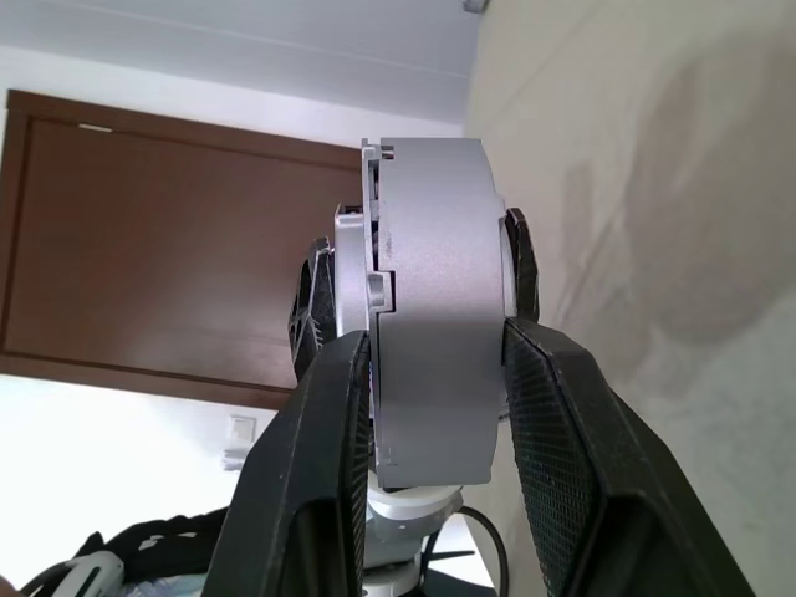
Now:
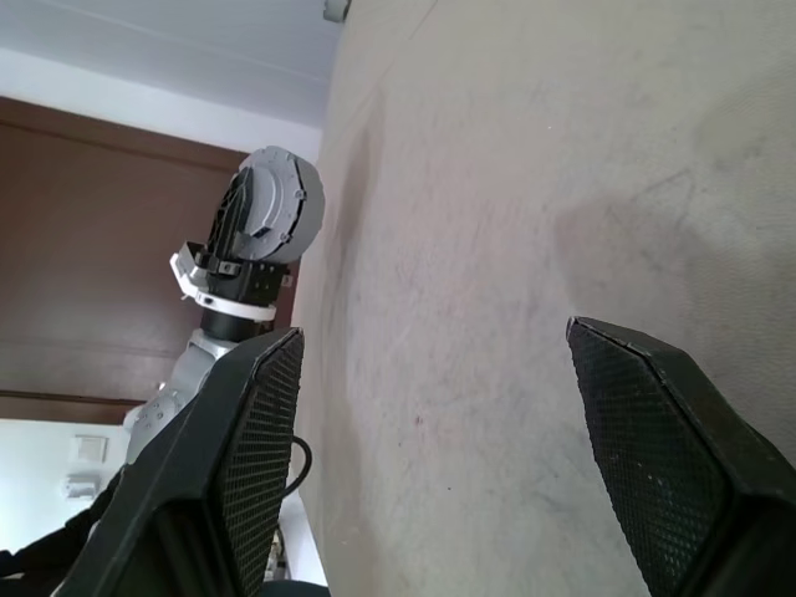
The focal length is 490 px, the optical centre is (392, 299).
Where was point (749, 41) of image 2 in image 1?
out of view
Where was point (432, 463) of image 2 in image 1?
hidden
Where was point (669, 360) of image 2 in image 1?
on the gripper
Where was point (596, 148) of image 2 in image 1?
out of view
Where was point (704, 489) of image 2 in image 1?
on the gripper
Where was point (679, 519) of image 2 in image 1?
on the gripper
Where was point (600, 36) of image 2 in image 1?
out of view
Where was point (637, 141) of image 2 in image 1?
out of view
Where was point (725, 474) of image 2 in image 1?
on the gripper
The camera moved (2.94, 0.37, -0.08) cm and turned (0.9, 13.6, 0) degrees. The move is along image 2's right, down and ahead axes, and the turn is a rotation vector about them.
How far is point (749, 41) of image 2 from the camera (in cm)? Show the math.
In image 1: out of view, so can't triangulate
Estimated depth ~ 10.3 cm
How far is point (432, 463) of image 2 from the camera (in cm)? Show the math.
In image 1: hidden, so can't triangulate
Estimated depth ~ 21.9 cm
